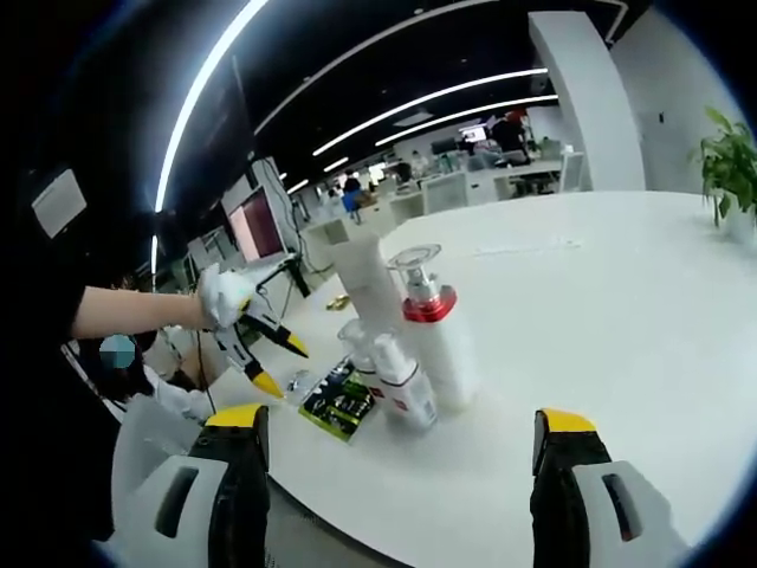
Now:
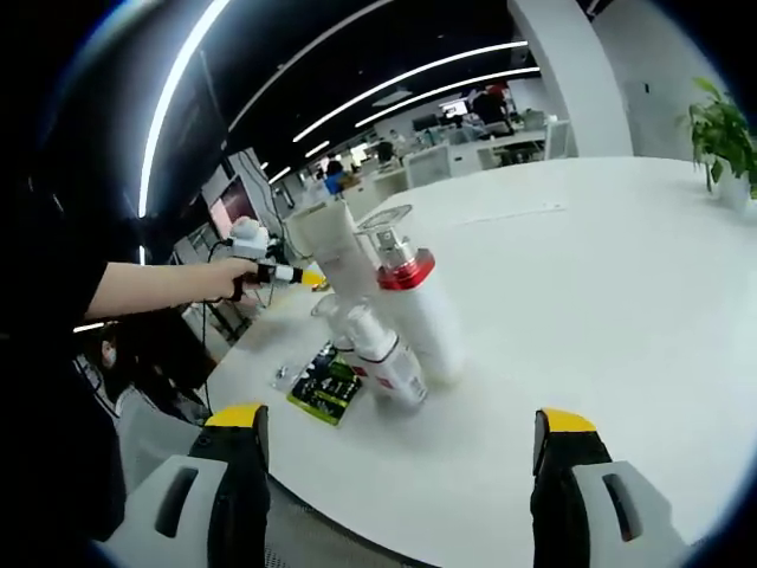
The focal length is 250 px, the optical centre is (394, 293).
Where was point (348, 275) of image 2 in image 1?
[374, 302]
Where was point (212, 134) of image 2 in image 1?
[239, 140]
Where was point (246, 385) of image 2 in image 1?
[255, 394]
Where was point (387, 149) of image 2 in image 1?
[405, 170]
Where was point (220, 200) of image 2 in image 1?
[241, 209]
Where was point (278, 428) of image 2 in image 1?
[289, 440]
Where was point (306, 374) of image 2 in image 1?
[319, 390]
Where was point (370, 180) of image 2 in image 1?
[387, 201]
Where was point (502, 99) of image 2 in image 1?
[520, 127]
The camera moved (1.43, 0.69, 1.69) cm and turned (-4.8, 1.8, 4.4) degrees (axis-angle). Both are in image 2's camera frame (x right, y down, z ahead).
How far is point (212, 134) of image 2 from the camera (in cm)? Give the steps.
Same point in image 1: (239, 140)
Lens distortion: too large to triangulate
Estimated depth ≈ 39.7 cm
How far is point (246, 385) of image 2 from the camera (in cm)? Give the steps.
Same point in image 1: (255, 394)
Lens distortion: too large to triangulate
Estimated depth ≈ 36.6 cm
